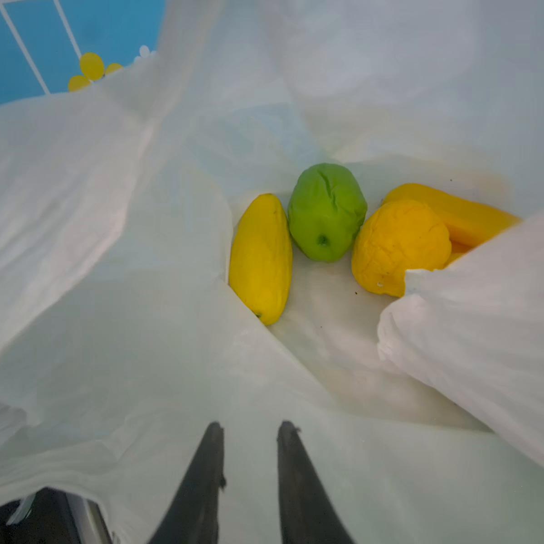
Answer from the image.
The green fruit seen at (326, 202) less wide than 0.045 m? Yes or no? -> no
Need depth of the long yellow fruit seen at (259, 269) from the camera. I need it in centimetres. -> Close to 23.9 cm.
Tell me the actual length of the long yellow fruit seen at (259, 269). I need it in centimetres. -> About 10.9 cm.
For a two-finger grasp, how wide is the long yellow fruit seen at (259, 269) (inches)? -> 2.1 in, roughly.
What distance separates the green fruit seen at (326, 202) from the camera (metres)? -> Somewhere near 0.256 m.
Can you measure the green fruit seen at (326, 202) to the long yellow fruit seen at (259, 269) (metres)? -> I get 0.078 m.
